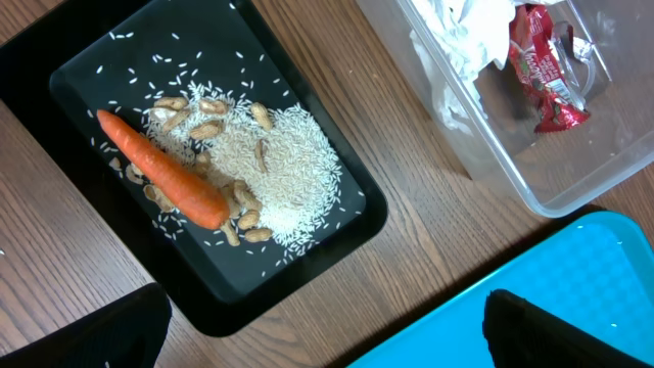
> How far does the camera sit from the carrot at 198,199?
0.262 m
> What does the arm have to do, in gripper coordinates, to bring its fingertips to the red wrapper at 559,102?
right: 0.171 m, up: 0.020 m, forward: 0.174 m
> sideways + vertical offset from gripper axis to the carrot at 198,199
left: 0.103 m, down: 0.054 m
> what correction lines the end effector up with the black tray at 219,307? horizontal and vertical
left: 0.100 m, down: 0.162 m
